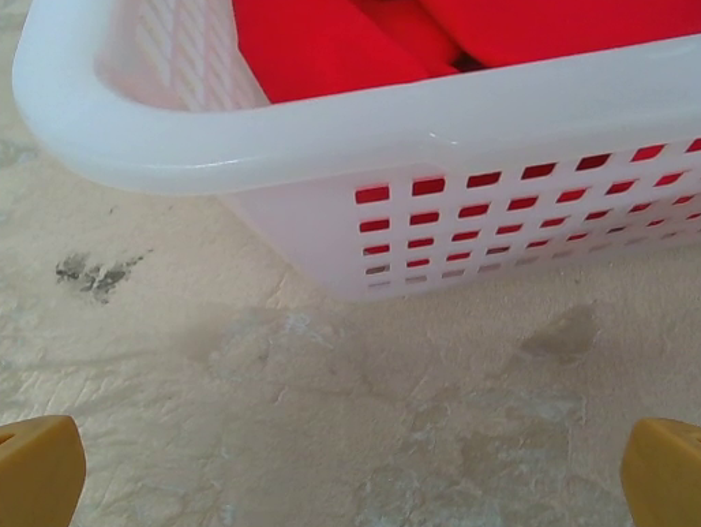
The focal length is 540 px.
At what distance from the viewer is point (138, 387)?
0.546 ft

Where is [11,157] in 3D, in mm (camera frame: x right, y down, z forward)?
(-152, -47, 237)

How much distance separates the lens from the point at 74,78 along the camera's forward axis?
80 mm

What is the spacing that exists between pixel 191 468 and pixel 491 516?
81 mm

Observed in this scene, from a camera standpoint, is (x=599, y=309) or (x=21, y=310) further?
(x=21, y=310)

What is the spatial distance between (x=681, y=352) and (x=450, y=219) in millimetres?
91

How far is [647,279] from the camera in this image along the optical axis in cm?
16.9

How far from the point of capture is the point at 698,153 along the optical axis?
10.4cm

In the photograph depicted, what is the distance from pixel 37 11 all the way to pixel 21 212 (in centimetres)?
14.8

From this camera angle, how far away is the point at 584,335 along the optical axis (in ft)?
0.528

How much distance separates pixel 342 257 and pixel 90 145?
2.69 inches

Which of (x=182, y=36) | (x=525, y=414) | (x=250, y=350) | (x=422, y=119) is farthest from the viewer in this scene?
(x=250, y=350)

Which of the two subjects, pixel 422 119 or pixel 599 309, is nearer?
pixel 422 119

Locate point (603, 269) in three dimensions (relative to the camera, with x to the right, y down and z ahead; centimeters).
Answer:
(8.1, 0.2, 17.3)

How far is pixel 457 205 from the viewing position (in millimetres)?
110

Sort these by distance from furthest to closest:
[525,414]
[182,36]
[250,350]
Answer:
[250,350]
[525,414]
[182,36]

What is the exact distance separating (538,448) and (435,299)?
53 mm

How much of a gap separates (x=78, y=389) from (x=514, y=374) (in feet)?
0.438

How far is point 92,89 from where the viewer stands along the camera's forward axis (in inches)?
3.08

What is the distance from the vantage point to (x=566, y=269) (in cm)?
17.4

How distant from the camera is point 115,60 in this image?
90 millimetres

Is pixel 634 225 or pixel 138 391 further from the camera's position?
pixel 138 391

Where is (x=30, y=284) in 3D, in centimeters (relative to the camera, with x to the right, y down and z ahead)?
(-11.7, 0.8, 19.4)
